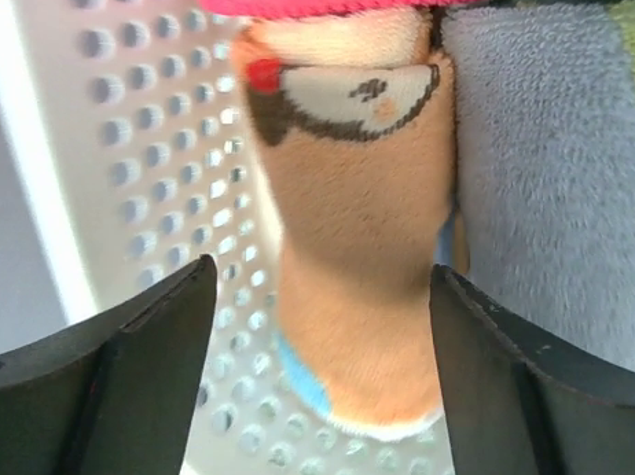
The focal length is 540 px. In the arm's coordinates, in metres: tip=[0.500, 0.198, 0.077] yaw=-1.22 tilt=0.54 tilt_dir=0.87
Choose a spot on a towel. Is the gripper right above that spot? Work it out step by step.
Towel: at (587, 110)
Spot straight below the gripper: (321, 274)
Error right in the picture: about 0.059 m
Error up in the picture: about 0.053 m
Picture right, in the arm's axes = (cos(yaw), sin(yaw)) = (cos(-1.22), sin(-1.22)) = (0.344, -0.939)
Picture up, in the arm's axes = (-sin(yaw), cos(yaw)) = (0.939, 0.344)
Move = error right * picture right + error up * picture up = 0.059 * (0.344, -0.939) + 0.053 * (0.939, 0.344) = (0.070, -0.037) m
Goal = tip + move = (0.500, 0.198) + (0.070, -0.037) = (0.570, 0.161) m
Distance to move = sqrt(0.070^2 + (-0.037)^2) = 0.079 m
Lined up (within 0.02 m)? 0.079 >= 0.02, so no
